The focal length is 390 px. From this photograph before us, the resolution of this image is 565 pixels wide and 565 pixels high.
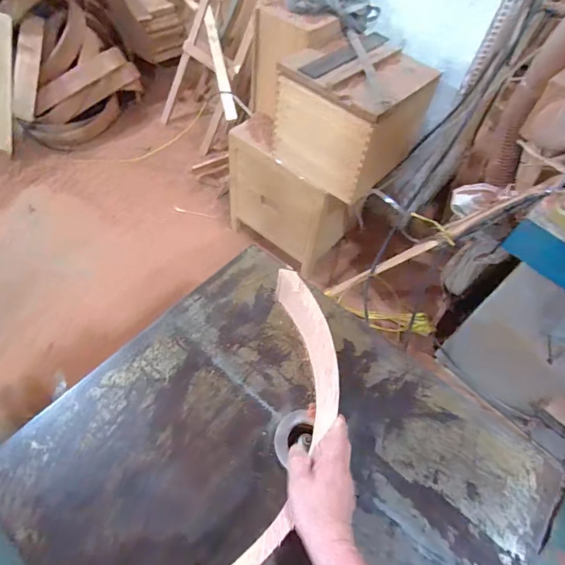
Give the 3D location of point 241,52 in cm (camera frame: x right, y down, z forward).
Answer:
(-20.2, -112.7, 190.4)

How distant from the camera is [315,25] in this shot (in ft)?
3.635

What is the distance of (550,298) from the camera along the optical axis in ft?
3.355

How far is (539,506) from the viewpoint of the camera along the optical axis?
0.546 metres

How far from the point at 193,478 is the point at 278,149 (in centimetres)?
109.1

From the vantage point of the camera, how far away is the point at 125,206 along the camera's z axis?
6.268ft

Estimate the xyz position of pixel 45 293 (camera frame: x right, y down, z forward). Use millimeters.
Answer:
(-1001, 48, 1643)

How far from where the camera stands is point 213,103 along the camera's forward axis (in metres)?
2.057

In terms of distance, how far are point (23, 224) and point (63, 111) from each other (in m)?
0.671

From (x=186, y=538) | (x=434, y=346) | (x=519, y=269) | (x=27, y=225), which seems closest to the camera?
(x=186, y=538)

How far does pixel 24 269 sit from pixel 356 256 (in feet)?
4.701

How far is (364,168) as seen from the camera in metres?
1.131

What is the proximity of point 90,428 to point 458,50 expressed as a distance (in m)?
1.409

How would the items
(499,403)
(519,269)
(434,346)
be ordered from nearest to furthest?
(519,269) → (499,403) → (434,346)

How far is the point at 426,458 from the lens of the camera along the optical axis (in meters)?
0.580

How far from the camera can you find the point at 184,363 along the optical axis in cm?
63.4

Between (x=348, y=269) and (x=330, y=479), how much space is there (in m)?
1.263

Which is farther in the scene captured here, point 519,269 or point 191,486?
point 519,269

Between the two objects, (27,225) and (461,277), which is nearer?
(461,277)

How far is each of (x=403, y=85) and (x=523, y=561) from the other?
103.5cm

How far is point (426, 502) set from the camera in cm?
54.5

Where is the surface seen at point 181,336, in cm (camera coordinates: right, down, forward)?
(-17.2, 9.1, 66.1)
